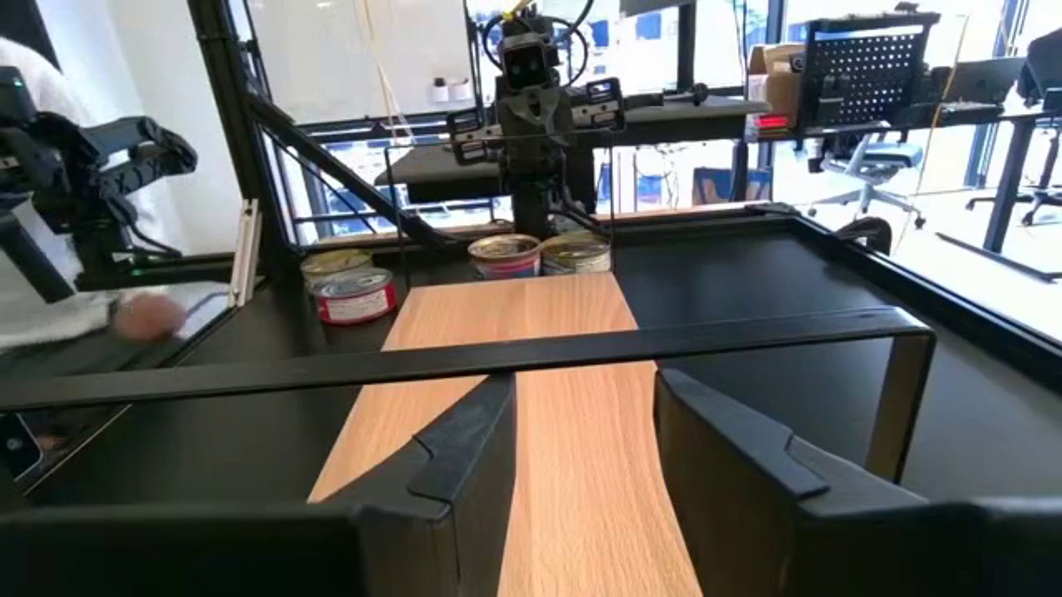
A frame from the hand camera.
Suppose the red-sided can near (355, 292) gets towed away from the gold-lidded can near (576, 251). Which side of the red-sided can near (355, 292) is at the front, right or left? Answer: Left.
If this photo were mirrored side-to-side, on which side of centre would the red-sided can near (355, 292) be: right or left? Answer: Right.
